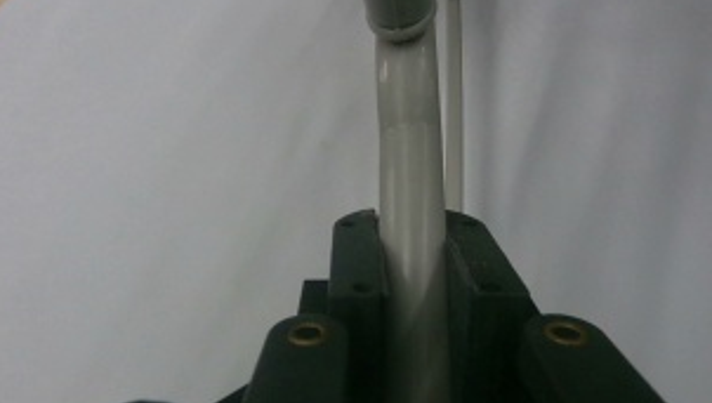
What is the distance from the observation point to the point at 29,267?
253mm

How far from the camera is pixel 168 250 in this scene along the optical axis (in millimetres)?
242

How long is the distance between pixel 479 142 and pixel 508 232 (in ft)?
0.161

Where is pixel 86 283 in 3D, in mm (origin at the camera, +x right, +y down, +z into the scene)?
(-127, 39, 241)

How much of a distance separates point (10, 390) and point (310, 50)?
0.730 feet

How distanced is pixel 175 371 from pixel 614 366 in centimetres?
18.8

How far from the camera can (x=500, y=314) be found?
76mm

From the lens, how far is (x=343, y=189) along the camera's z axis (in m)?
0.242

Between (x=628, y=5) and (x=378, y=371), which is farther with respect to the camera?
(x=628, y=5)

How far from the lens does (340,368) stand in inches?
2.53

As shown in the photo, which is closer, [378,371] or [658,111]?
[378,371]

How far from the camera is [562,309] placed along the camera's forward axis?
19.3cm

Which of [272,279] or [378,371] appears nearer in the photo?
[378,371]

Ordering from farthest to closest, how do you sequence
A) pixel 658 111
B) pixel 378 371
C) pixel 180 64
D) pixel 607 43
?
1. pixel 180 64
2. pixel 607 43
3. pixel 658 111
4. pixel 378 371

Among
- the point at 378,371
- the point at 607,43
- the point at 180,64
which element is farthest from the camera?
the point at 180,64

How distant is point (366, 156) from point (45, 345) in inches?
6.66

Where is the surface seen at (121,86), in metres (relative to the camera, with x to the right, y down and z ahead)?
(-0.142, -0.070, 0.314)

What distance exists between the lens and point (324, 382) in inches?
2.43

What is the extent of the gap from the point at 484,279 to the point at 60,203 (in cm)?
26.1

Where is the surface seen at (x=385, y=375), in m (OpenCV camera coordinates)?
(0.005, 0.030, 0.086)

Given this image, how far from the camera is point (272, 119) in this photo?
275 mm

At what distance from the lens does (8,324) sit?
237mm

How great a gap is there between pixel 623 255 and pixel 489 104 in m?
0.095
